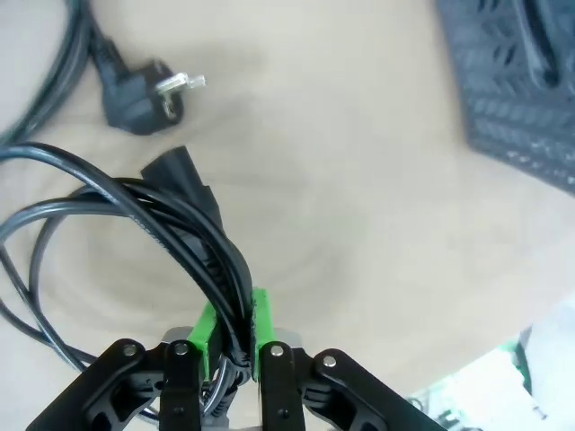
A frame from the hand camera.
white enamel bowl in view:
no
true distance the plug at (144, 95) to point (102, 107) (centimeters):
4.5
